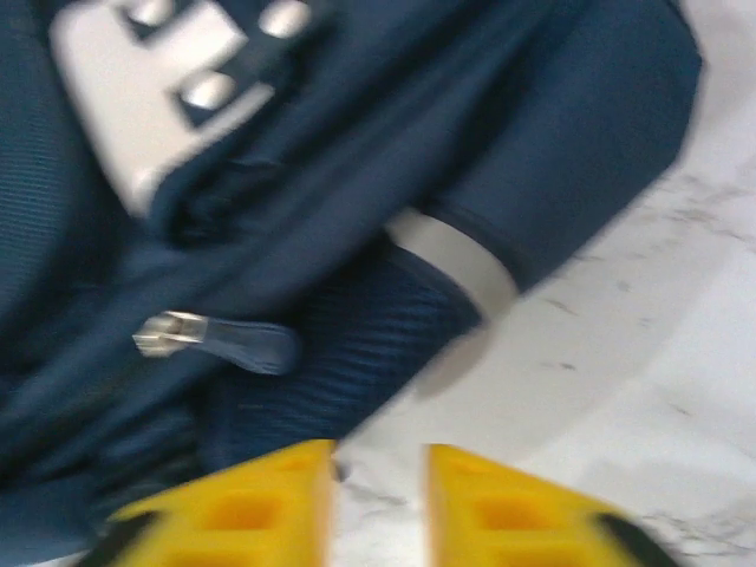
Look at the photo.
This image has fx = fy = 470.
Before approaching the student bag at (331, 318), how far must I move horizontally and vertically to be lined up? I'd say 14 millimetres to the left and 12 millimetres up.
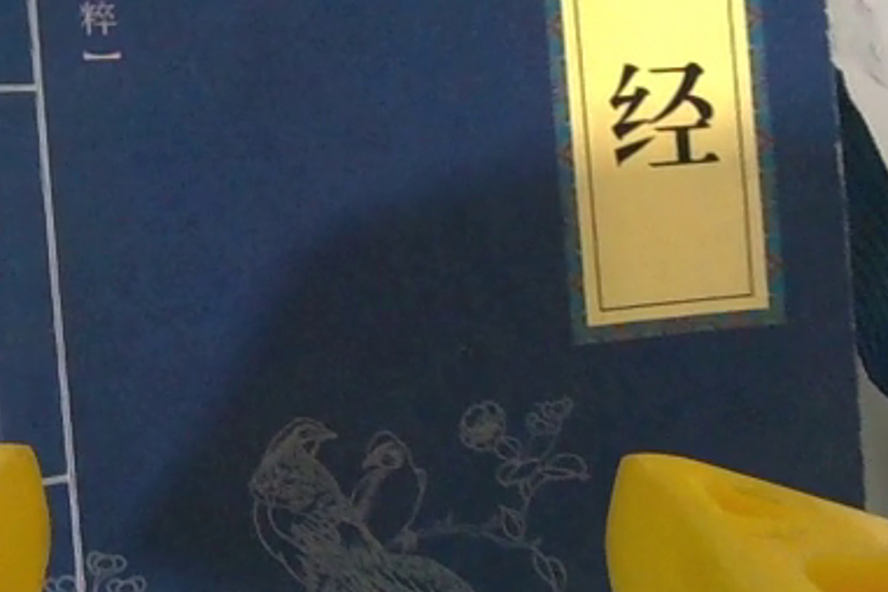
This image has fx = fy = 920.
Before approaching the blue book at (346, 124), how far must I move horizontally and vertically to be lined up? I'd say 2 millimetres to the right and 21 millimetres up.
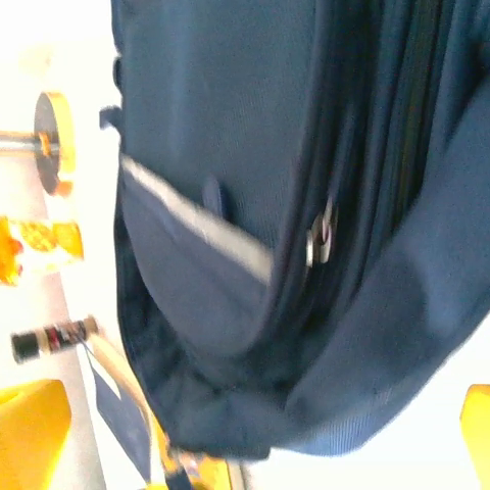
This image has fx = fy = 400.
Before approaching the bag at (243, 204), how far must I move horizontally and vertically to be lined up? I'd say 10 millimetres to the left and 17 millimetres up.
